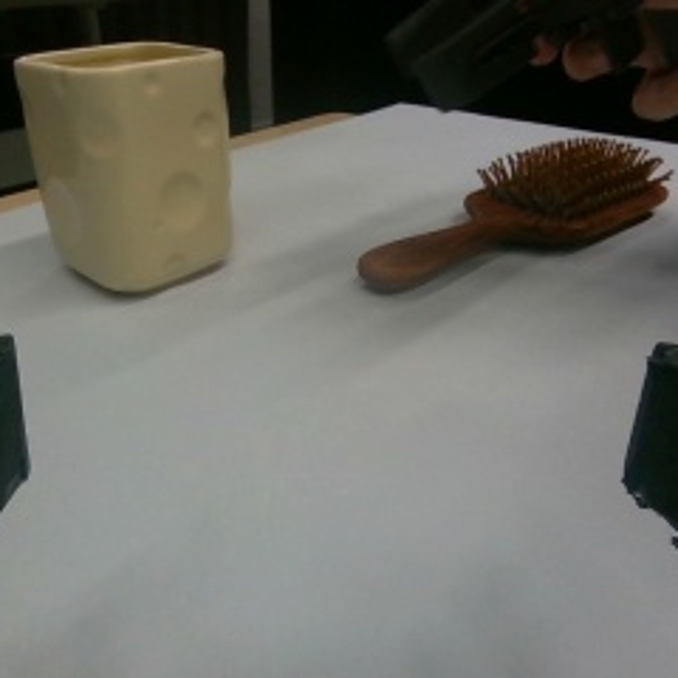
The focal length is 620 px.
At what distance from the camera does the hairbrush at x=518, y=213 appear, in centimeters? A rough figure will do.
About 37 centimeters.
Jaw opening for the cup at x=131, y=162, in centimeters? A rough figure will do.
Close to 10 centimeters.
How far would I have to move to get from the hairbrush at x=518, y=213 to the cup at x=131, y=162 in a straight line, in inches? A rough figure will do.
That's roughly 9 inches.
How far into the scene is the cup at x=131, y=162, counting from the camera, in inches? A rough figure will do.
About 11 inches from the camera.
